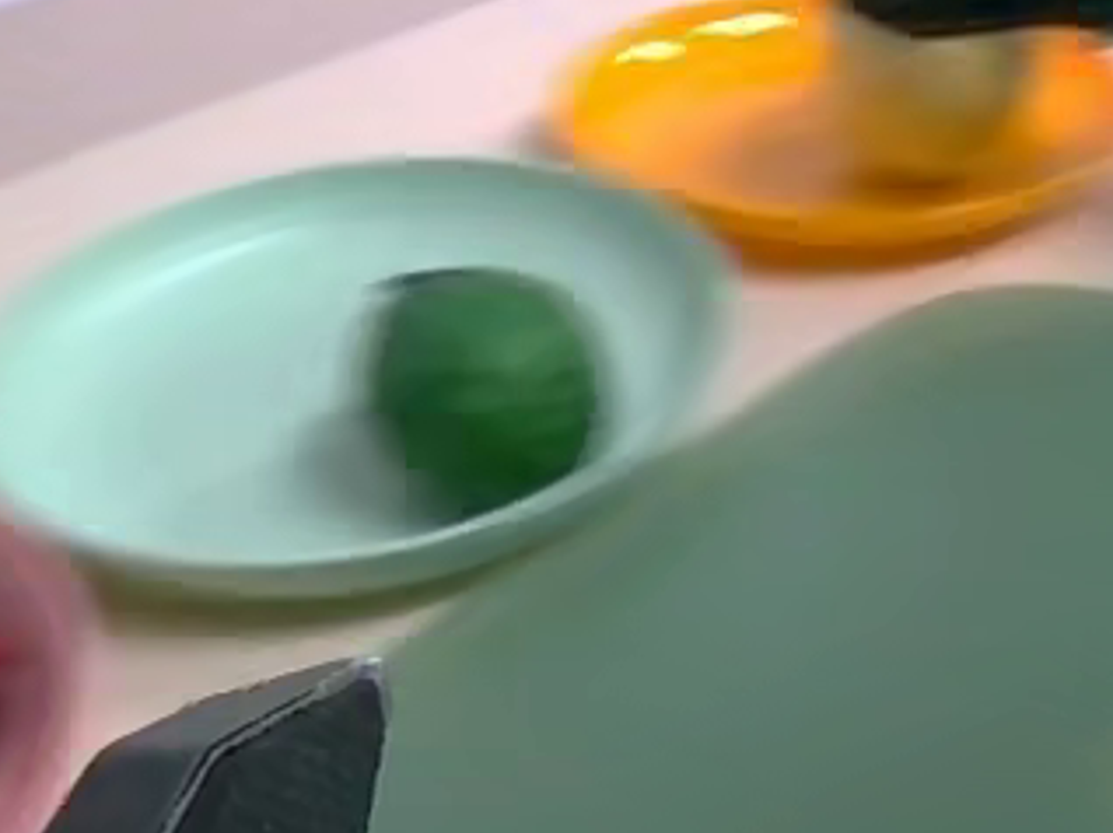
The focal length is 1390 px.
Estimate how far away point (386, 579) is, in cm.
29.7
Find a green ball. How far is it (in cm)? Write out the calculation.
Position in the image: (481, 355)
Edge pixels: (372, 392), (600, 392)
Apparent size = 600 - 372 = 228 px
Actual size ≈ 5.2 cm
Distance = focal length × actual size / apparent size = 1390 × 5.2 / 228 = 31.7 cm
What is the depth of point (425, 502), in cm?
32.4
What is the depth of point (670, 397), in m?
0.352
